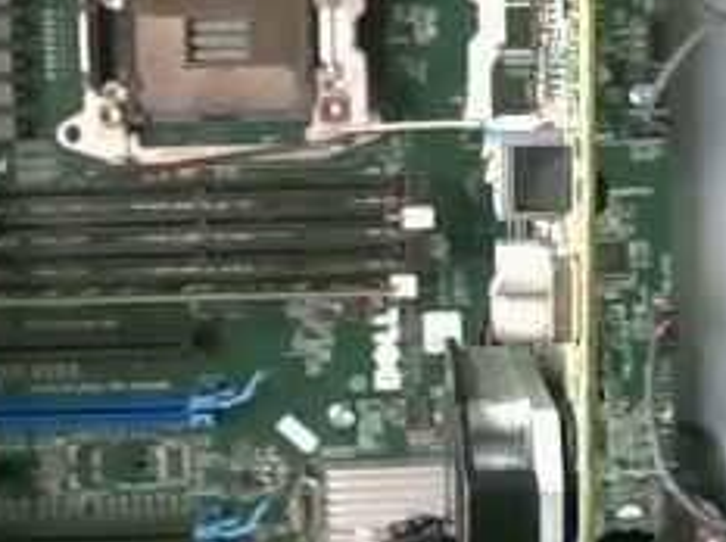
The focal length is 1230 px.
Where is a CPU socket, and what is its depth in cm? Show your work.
Pixel: (216, 23)
Edges: (82, 45), (356, 35)
Apparent span = sqrt((356 - 82)^2 + (45 - 35)^2) = 274 px
Physical span ≈ 8.7 cm
Depth = focal length * physical span / apparent span = 1230 * 8.7 / 274 = 39.1 cm
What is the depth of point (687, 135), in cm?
40.6
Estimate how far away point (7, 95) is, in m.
0.382
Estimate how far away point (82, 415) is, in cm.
39.0
